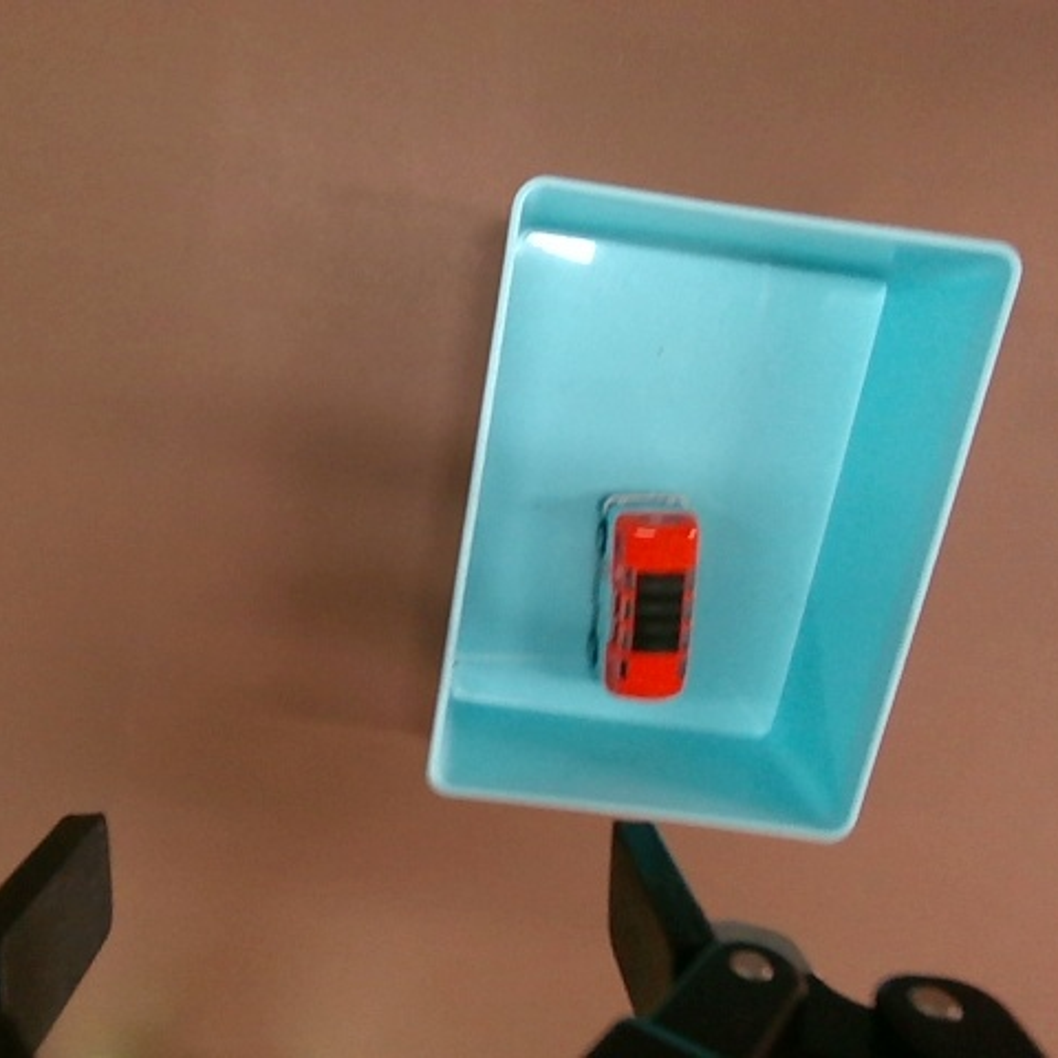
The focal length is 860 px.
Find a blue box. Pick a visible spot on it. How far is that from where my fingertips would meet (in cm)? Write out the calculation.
Where the fingertips would meet: at (368, 843), depth ≈ 16.4 cm
Blue box: at (779, 369), depth ≈ 50.5 cm
Forward = object depth - fingertip depth = 50.5 - 16.4 = 34.1 cm
Right of the fingertips ≈ 22.1 cm
Down from the fingertips ≈ -15.7 cm
Distance = √(forward² + right² + down²) = √(34.1² + 22.1² + (-15.7)²) = 43.6 cm
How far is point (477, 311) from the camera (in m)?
0.498
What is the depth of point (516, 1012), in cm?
61.7
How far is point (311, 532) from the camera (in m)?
0.530
